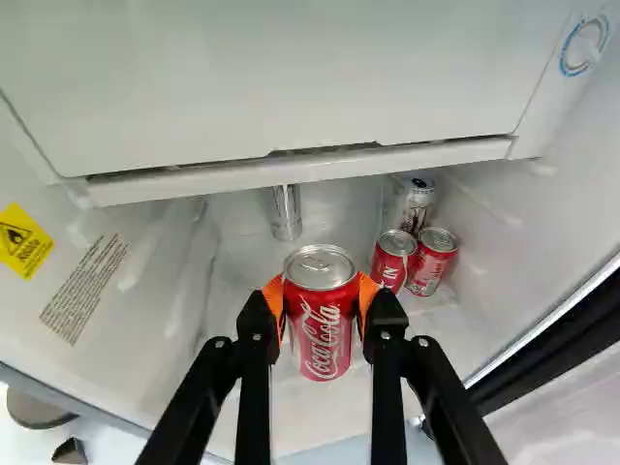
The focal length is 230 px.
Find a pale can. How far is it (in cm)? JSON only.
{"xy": [418, 202], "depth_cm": 33.8}
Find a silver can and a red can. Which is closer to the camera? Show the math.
Silver can: pixel (287, 215), depth ≈ 43.7 cm
Red can: pixel (321, 334), depth ≈ 15.4 cm
Comparison: 15.4 < 43.7
Closer to the camera: red can
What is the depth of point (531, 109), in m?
0.181
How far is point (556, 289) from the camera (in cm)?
23.0
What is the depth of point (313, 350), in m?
0.161
